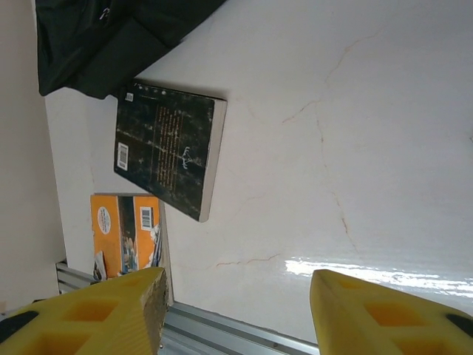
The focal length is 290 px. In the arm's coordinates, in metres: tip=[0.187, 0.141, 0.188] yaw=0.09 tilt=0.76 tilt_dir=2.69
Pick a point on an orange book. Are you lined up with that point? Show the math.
Orange book: pixel (126, 230)
Where the gripper would land if it went straight down: (379, 202)
Offset right in the image ≈ -0.374 m
Offset up in the image ≈ -0.091 m
Image right, in the arm's axes = (cos(yaw), sin(yaw)) = (cos(0.09), sin(0.09)) = (0.996, 0.090)
Image up, in the arm's axes = (-sin(yaw), cos(yaw)) = (-0.090, 0.996)
Move = offset right * image right + offset up * image up = -0.374 * (0.996, 0.090) + (-0.091) * (-0.090, 0.996) = (-0.364, -0.124) m
Target = tip + move = (0.187, 0.141) + (-0.364, -0.124) = (-0.177, 0.017) m
Distance to move = sqrt((-0.364)^2 + (-0.124)^2) = 0.385 m
Lined up (within 0.02 m)? 0.385 >= 0.02, so no
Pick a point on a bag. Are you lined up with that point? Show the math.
Bag: pixel (111, 33)
Where the gripper would land if it went straight down: (379, 202)
Offset right in the image ≈ -0.245 m
Offset up in the image ≈ 0.162 m
Image right, in the arm's axes = (cos(yaw), sin(yaw)) = (cos(0.09), sin(0.09)) = (0.996, 0.090)
Image up, in the arm's axes = (-sin(yaw), cos(yaw)) = (-0.090, 0.996)
Move = offset right * image right + offset up * image up = -0.245 * (0.996, 0.090) + 0.162 * (-0.090, 0.996) = (-0.259, 0.139) m
Target = tip + move = (0.187, 0.141) + (-0.259, 0.139) = (-0.072, 0.280) m
Distance to move = sqrt((-0.259)^2 + 0.139^2) = 0.294 m
Lined up (within 0.02 m)? 0.294 >= 0.02, so no
